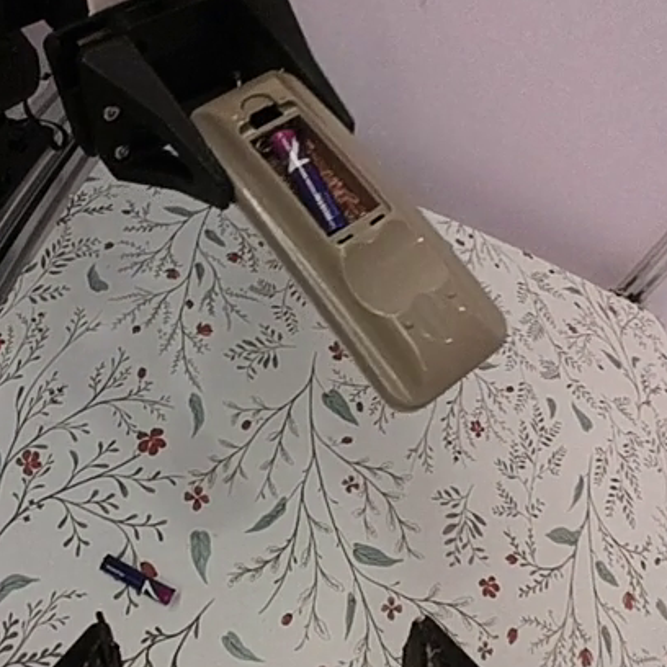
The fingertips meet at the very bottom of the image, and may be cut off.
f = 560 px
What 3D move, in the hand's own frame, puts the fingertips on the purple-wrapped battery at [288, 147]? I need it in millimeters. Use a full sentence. The gripper should go 11 mm right, 76 mm up and 128 mm forward.
